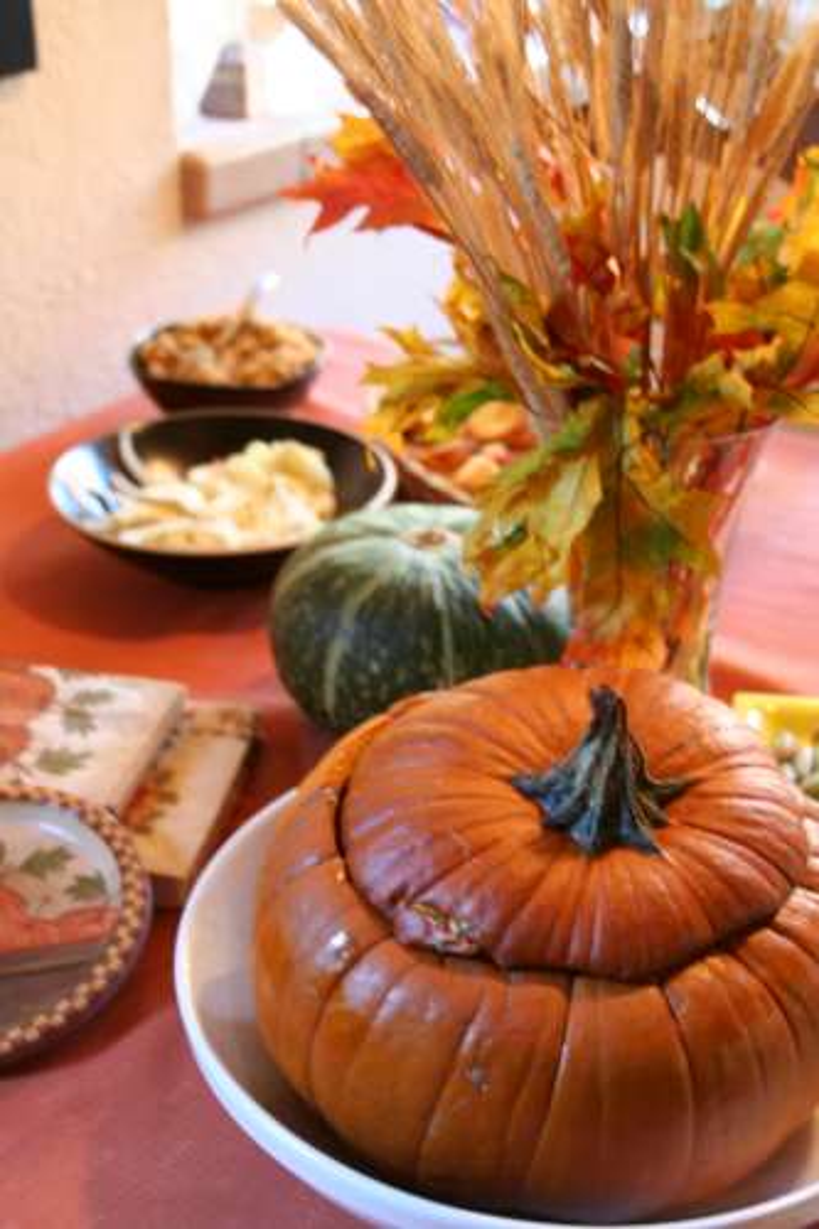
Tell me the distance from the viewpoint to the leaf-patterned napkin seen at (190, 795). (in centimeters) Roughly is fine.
It's roughly 114 centimeters from the lens.
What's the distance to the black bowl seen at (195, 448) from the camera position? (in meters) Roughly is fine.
Around 1.53 meters.
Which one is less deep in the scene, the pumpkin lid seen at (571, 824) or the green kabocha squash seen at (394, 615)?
It looks like the pumpkin lid is nearer.
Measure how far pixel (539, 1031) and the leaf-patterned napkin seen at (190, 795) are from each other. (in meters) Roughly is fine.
Roughly 0.33 meters in a straight line.
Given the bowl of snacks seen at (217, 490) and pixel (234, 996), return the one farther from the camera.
Farther: the bowl of snacks seen at (217, 490)
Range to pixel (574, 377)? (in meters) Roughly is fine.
Depth: 1.01 meters.
